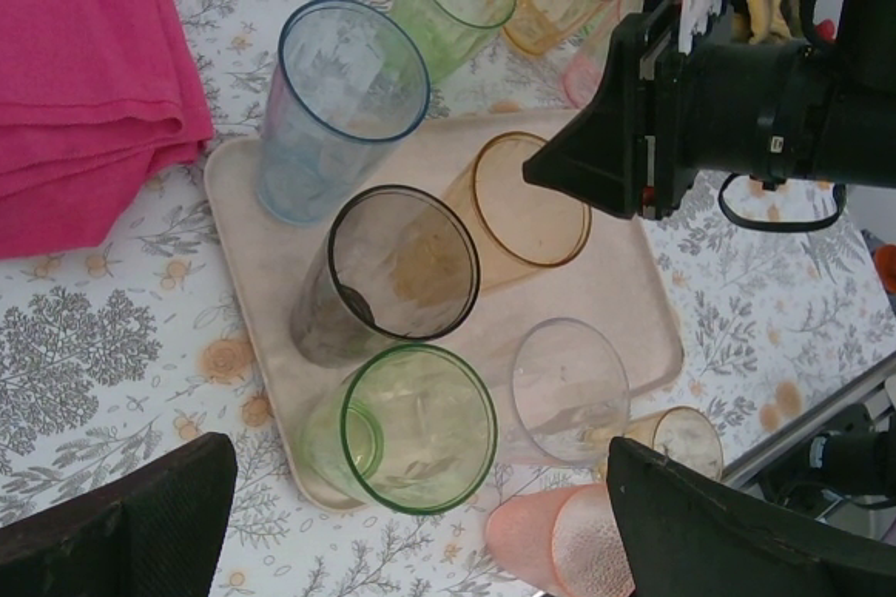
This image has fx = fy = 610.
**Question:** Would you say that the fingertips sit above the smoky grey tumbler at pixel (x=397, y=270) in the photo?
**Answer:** No.

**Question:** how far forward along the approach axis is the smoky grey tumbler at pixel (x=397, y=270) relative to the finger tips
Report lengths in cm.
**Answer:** 21.8 centimetres forward.

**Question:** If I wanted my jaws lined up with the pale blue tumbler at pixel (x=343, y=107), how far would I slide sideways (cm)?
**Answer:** Best guess: 4.7 centimetres left.

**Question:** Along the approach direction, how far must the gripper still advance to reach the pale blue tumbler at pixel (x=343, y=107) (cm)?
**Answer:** The pale blue tumbler at pixel (x=343, y=107) is 27.1 centimetres ahead.

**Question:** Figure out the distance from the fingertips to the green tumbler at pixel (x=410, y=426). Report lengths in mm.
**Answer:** Around 237 millimetres to the green tumbler at pixel (x=410, y=426).

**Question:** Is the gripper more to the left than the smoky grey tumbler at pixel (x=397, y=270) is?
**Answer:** No.

